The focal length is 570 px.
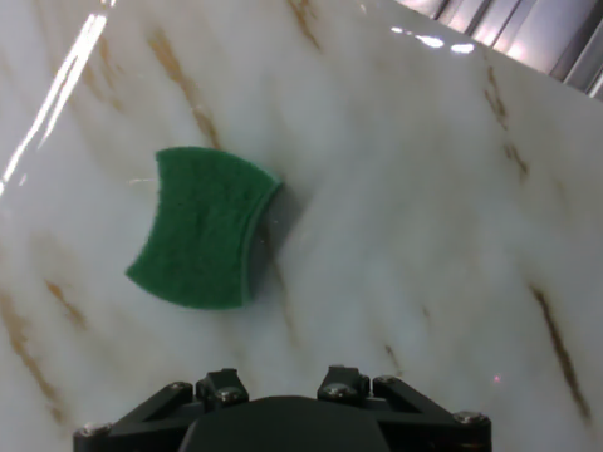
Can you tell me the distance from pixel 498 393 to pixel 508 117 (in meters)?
0.171

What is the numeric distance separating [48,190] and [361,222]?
0.221 meters

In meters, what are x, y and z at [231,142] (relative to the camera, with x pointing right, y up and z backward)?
(-0.047, 0.056, -0.379)

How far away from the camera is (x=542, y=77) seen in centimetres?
34.9

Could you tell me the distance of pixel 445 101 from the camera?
1.174ft

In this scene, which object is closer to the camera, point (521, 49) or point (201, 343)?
point (521, 49)

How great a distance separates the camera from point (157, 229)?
35.7 centimetres

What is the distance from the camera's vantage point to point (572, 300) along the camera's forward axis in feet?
1.145

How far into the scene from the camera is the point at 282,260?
37.6 cm

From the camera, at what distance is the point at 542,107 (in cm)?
35.0

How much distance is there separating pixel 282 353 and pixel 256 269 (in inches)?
2.29

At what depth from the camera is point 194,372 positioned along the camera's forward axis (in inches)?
15.22

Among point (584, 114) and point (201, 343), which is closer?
point (584, 114)

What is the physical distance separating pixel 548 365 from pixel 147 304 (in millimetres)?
262

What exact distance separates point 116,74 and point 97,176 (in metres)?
0.071

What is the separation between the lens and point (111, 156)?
39.2 centimetres

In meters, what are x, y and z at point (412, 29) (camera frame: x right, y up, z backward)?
(0.070, 0.124, -0.360)

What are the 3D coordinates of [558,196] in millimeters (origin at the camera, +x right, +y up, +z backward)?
(156, 18, -349)

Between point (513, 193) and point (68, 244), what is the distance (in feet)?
0.984

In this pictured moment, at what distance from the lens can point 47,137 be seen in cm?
39.9

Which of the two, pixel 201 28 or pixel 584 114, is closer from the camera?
pixel 584 114
